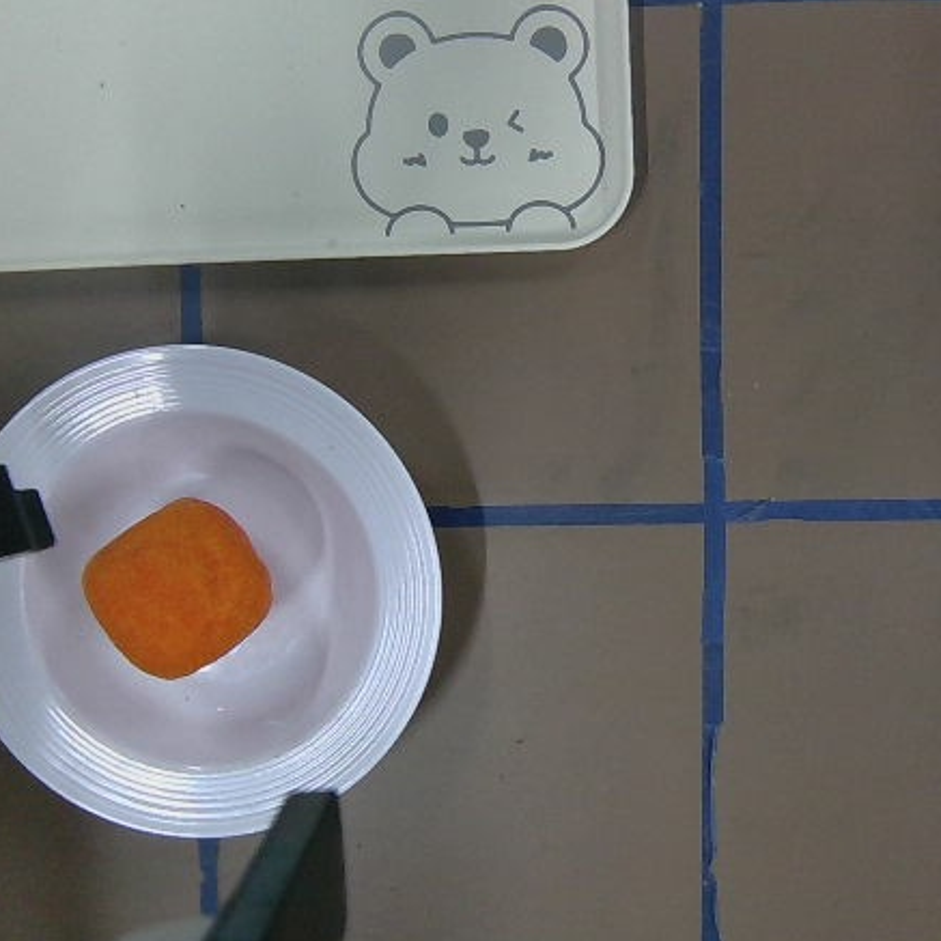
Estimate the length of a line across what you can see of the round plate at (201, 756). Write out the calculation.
Physical size ≈ 22.7 cm
Edge pixels: (136, 828), (261, 358)
Size in the image = sqrt((261 - 136)^2 + (828 - 358)^2) = 486 px
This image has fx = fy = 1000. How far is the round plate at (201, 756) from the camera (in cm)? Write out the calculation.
Depth = focal length * physical size / size in the image = 1000 * 22.7 / 486 = 46.7 cm
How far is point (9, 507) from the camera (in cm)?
29.5
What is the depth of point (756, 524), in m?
0.464
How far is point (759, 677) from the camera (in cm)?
46.9
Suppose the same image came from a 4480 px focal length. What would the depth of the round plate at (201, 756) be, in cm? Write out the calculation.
Depth = focal length * physical size / size in the image = 4480 * 22.7 / 486 = 209.3 cm
